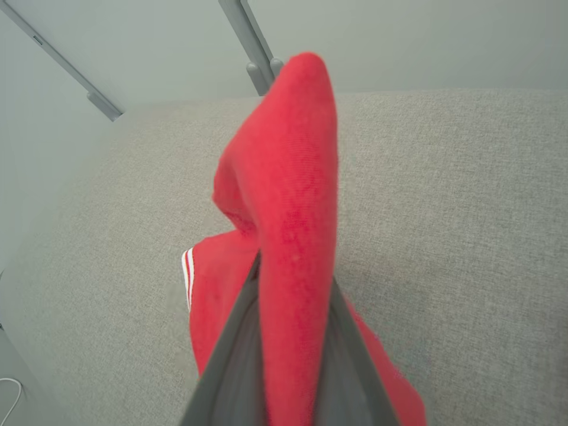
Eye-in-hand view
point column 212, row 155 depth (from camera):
37.8 cm
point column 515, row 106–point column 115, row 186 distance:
49.9 cm
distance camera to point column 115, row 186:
44.0 cm
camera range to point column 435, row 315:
18.8 cm
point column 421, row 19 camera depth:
46.2 cm
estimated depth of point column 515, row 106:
24.8 cm
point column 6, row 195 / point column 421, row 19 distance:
137.5 cm
